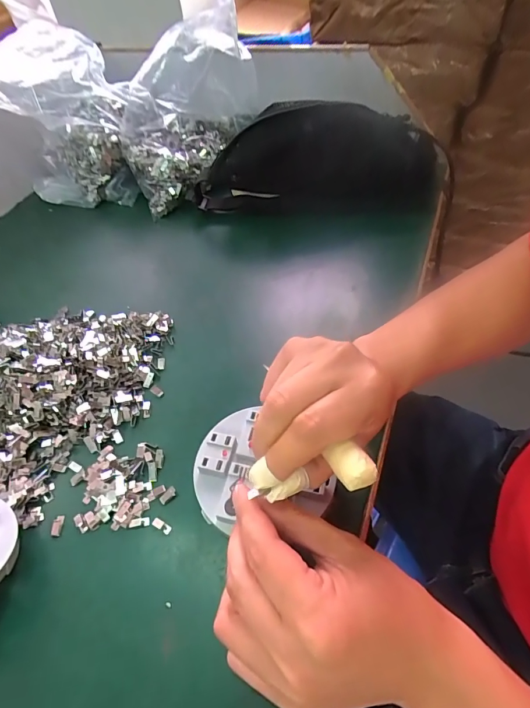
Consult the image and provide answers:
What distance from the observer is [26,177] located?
0.61 meters

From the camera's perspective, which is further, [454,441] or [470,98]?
[470,98]

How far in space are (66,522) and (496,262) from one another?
1.365 feet

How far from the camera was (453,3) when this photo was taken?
92.1cm

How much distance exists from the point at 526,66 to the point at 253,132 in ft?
3.08

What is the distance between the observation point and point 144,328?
1.322 feet

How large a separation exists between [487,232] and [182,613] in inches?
52.15

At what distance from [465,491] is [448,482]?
0.02m

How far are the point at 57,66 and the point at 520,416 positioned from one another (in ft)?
3.04

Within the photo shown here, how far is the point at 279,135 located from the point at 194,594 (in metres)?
0.46

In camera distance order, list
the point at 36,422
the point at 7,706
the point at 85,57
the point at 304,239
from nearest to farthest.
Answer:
the point at 7,706 < the point at 36,422 < the point at 304,239 < the point at 85,57

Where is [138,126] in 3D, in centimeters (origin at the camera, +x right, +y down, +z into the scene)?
(-17.8, -32.2, 56.6)

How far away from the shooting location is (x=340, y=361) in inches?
8.83

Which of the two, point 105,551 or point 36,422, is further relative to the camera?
point 36,422

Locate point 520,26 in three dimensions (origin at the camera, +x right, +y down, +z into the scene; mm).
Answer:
(592, -757, 926)

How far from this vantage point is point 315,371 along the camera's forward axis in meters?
0.22

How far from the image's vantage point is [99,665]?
239mm

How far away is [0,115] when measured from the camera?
1.782 ft

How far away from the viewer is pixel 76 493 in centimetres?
30.8

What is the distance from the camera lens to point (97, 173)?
55.8 centimetres

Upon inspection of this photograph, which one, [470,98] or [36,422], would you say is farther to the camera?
[470,98]

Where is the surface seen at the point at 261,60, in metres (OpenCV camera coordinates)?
(-0.005, -0.382, 0.521)

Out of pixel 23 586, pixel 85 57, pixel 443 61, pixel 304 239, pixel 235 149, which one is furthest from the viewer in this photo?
pixel 443 61
